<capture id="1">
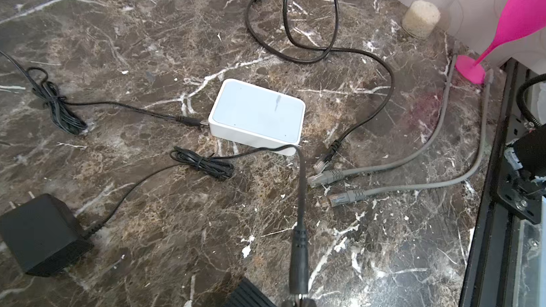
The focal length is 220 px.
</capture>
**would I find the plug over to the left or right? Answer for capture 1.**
left

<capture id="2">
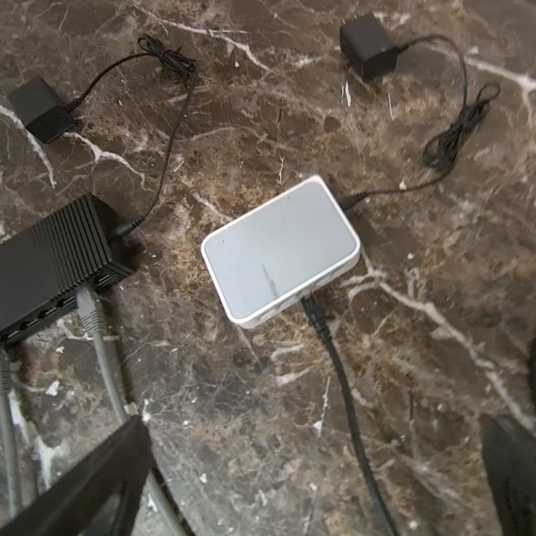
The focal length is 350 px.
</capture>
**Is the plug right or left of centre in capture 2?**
right

